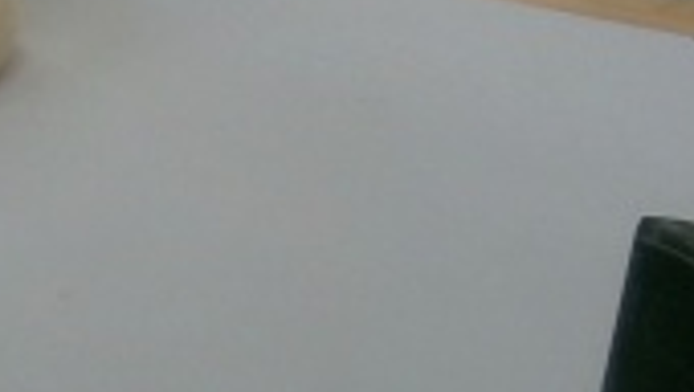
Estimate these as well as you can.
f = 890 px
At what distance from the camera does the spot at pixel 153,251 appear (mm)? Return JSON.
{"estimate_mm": 247}
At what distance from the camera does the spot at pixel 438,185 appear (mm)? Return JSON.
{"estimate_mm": 288}
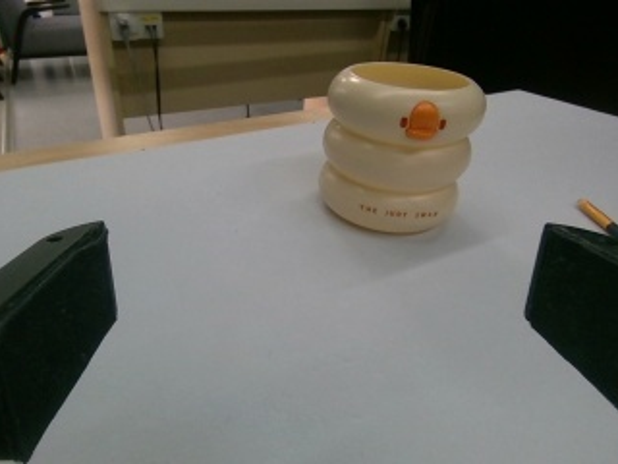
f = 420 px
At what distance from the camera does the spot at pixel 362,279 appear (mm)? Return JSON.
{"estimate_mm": 262}
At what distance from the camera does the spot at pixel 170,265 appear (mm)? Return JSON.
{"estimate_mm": 258}
